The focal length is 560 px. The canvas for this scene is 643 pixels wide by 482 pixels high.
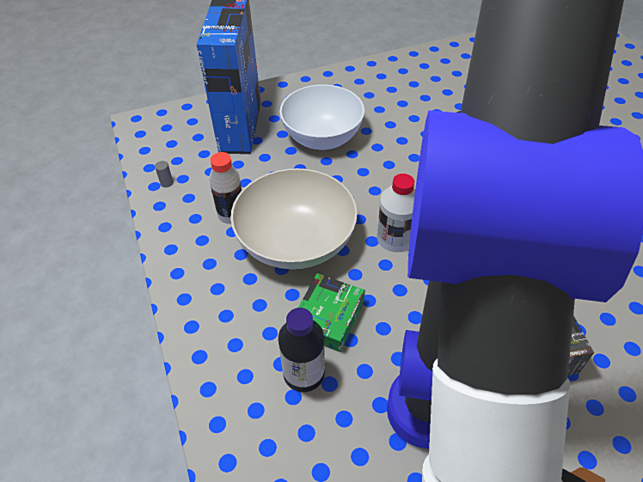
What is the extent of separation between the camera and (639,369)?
2.393ft

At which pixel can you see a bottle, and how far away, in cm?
(302,350), 64.2 cm

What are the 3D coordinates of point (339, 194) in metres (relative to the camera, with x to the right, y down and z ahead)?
(0.029, -0.072, 0.876)

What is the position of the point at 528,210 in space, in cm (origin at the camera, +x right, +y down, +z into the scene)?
(7.2, -1.1, 19.7)

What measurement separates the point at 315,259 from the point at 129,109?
1626 mm

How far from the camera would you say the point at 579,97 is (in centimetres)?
20.5

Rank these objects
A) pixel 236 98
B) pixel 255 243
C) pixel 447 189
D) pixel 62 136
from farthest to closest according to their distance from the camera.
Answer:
pixel 62 136, pixel 236 98, pixel 255 243, pixel 447 189

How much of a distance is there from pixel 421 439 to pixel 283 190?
43.7 centimetres

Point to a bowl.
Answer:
[321,116]

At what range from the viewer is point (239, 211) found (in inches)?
33.69

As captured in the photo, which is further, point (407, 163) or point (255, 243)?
point (407, 163)

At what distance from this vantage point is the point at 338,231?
86.5 cm

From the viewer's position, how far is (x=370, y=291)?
0.812 metres

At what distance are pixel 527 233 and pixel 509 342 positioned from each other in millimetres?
44

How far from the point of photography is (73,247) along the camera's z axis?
1.709 meters

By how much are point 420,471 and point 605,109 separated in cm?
78.7

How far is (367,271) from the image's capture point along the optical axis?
836 mm

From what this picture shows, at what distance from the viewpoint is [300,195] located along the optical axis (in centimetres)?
90.6

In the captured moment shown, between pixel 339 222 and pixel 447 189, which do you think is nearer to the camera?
pixel 447 189
